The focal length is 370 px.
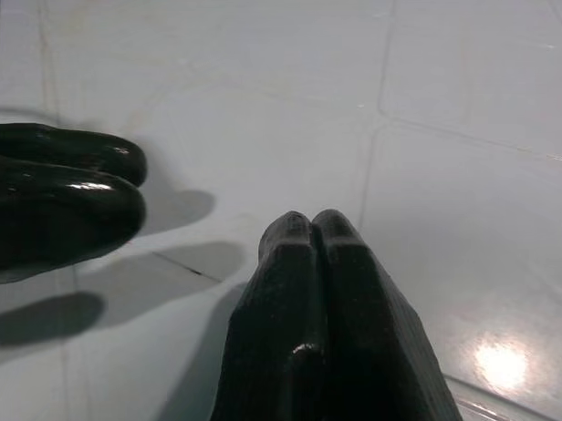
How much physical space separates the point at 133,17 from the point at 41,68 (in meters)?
0.061

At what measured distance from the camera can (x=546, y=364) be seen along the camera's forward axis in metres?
0.099

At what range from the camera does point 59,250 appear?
0.294ft

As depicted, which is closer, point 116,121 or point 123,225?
point 123,225

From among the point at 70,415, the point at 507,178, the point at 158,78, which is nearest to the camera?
the point at 70,415

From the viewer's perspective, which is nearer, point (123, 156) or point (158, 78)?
point (123, 156)

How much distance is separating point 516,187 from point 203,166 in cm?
12.1

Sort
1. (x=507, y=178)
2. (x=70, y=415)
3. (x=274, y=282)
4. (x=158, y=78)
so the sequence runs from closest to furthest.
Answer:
(x=274, y=282) < (x=70, y=415) < (x=507, y=178) < (x=158, y=78)

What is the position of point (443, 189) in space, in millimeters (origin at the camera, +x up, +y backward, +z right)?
(8, -139, 61)

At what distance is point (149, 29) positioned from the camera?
215mm

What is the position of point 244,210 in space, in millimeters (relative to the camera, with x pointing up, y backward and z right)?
(0, -135, -13)

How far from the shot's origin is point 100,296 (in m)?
0.115

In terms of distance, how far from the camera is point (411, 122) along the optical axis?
0.161m

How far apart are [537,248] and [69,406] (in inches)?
5.73

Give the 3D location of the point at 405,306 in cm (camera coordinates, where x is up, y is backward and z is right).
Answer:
(-1.8, -7.0, 2.3)

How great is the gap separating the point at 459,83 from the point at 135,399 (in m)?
0.184

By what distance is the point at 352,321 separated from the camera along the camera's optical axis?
61 mm

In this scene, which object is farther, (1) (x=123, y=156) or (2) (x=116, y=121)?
(2) (x=116, y=121)

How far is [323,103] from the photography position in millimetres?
171

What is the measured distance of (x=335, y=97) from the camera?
173mm

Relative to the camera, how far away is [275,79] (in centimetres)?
18.3

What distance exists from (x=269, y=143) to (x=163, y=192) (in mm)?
48

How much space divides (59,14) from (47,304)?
0.650 ft
